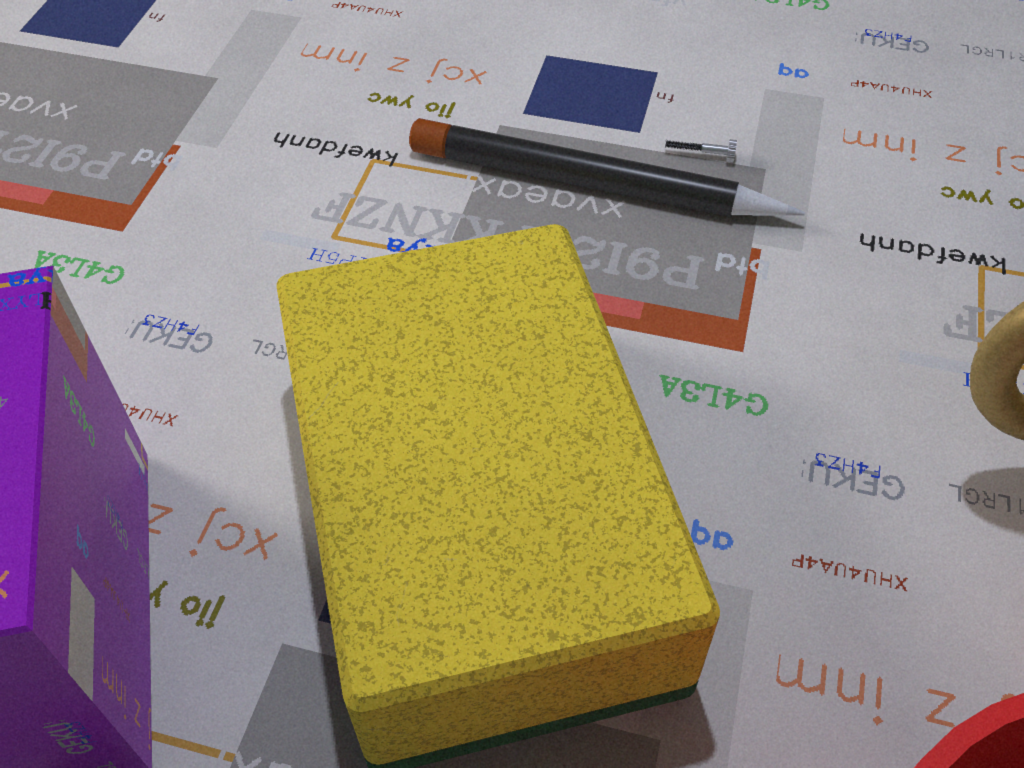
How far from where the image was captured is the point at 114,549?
231 mm

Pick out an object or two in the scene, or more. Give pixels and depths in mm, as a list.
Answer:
- pen (592,170): 331 mm
- bolt (706,148): 344 mm

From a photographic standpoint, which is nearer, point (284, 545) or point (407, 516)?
point (407, 516)

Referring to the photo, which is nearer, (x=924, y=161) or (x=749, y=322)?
(x=749, y=322)

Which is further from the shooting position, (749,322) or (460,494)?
(749,322)

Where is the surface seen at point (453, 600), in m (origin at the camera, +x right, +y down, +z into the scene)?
(-0.011, 0.042, 0.211)

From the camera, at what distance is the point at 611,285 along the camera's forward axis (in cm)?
31.5

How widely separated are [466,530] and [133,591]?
7.9 centimetres

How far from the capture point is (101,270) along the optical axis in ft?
1.05

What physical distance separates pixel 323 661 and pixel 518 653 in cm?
6.1

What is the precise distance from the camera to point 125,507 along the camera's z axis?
0.25 meters

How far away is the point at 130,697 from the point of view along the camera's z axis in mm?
224

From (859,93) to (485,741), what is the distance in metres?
0.25

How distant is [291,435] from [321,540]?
0.223ft

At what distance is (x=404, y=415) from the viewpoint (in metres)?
0.24

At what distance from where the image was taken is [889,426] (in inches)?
11.16

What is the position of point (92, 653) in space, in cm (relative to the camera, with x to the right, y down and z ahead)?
(-7.9, 5.1, 20.3)

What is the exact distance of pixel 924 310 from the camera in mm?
308
